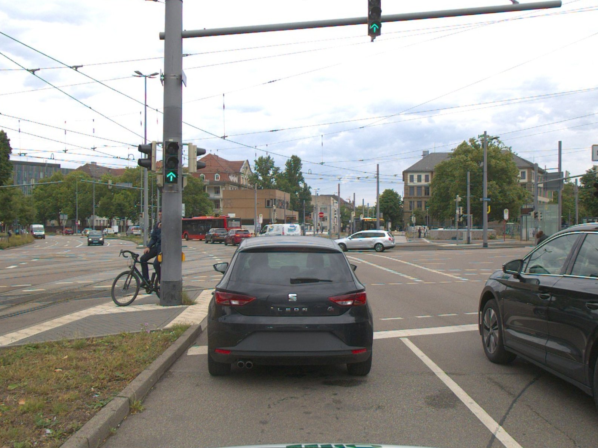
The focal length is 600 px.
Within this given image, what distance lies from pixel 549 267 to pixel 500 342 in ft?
3.87

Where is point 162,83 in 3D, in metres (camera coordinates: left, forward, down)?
(2.74, 12.03, -2.67)

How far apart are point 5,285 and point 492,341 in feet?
50.7

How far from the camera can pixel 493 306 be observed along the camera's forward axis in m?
7.40

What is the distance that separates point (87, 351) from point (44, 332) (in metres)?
2.21

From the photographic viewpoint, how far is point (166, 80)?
12322mm

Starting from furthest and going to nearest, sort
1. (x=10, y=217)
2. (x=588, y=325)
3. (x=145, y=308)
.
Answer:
(x=10, y=217) → (x=145, y=308) → (x=588, y=325)

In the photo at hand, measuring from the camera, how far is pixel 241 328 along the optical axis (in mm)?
5602

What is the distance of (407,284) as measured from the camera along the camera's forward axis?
18.2 m

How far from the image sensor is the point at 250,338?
5.56 m

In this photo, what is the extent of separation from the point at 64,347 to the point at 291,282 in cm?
349

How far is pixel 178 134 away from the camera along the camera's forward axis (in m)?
12.3

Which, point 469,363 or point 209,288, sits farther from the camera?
point 209,288

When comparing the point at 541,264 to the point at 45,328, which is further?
the point at 45,328

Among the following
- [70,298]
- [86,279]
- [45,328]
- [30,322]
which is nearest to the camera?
[45,328]

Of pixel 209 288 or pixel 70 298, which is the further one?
pixel 209 288

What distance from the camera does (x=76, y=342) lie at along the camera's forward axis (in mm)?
7802

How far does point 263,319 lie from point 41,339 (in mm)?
4381

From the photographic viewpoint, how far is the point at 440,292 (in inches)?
621

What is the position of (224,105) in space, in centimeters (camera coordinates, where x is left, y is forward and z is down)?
(339, 2733, -515)

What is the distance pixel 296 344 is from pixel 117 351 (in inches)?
106

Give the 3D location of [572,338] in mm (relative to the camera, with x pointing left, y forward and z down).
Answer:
(-2417, 5326, 961)

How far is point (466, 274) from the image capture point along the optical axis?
73.7 feet
